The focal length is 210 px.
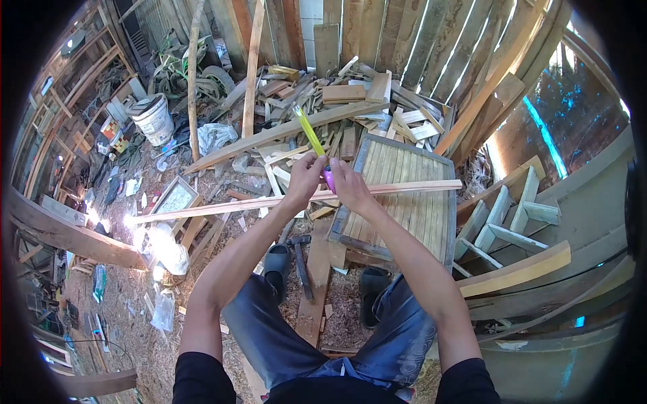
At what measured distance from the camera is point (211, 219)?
87.9 cm

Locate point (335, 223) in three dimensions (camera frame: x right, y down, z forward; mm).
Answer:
(22, 38, 525)

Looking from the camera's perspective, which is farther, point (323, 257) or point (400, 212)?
point (323, 257)

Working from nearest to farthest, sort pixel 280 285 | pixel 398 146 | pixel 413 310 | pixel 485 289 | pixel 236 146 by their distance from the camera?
1. pixel 413 310
2. pixel 485 289
3. pixel 398 146
4. pixel 280 285
5. pixel 236 146

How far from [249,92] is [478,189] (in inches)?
58.37

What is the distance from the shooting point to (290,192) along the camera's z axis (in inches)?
14.26

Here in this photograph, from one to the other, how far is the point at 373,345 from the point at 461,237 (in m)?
0.569

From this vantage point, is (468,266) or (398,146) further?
(468,266)

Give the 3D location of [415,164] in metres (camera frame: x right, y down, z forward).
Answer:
(0.290, -0.145, 0.622)

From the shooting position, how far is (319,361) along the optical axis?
1.327 ft

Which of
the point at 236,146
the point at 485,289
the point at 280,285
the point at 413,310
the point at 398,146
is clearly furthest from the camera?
the point at 236,146

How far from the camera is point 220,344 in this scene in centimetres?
21.8

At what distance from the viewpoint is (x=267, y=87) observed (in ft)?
3.474

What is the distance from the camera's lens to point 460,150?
948 millimetres

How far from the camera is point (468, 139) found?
2.974 ft

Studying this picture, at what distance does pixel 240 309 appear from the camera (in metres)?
0.316

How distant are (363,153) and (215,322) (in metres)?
0.589

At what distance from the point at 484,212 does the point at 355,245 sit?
629mm

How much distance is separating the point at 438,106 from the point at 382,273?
1094mm

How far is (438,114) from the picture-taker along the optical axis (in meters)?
1.043

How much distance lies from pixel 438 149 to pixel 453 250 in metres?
0.492

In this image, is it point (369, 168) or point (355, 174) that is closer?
point (355, 174)

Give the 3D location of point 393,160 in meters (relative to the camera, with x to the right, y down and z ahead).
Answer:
(0.213, -0.153, 0.626)
